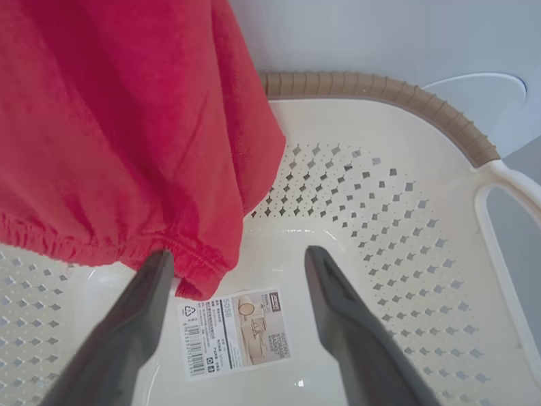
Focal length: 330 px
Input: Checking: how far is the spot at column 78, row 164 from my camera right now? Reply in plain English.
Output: The spot at column 78, row 164 lies at roughly 10.3 cm from the camera.
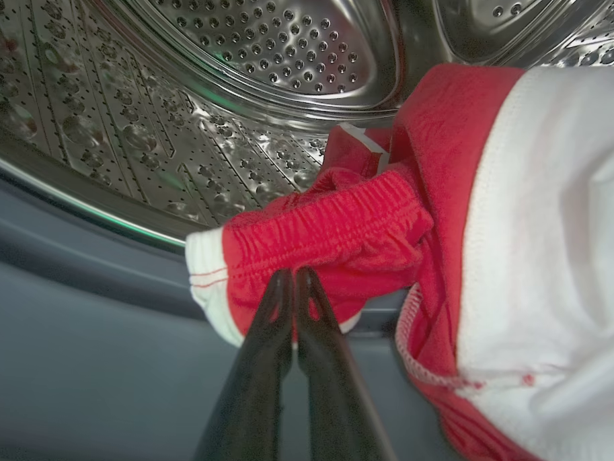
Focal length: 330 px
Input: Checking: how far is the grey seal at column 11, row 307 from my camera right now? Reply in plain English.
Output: The grey seal at column 11, row 307 lies at roughly 9.1 cm from the camera.
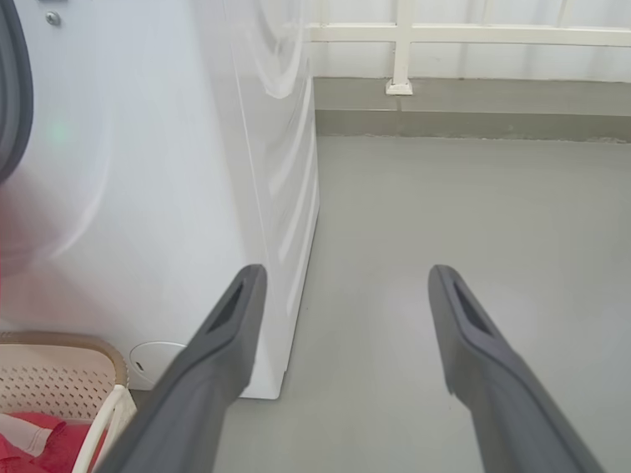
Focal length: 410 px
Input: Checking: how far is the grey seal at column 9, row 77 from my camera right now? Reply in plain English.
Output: The grey seal at column 9, row 77 lies at roughly 28.3 cm from the camera.
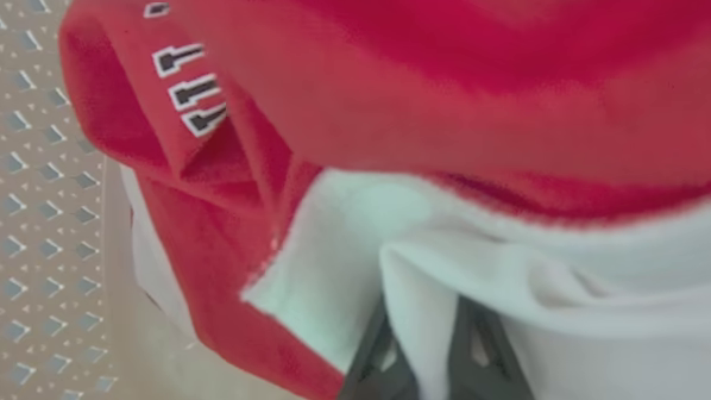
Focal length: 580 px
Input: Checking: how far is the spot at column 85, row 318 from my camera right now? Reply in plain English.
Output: The spot at column 85, row 318 lies at roughly 20.4 cm from the camera.
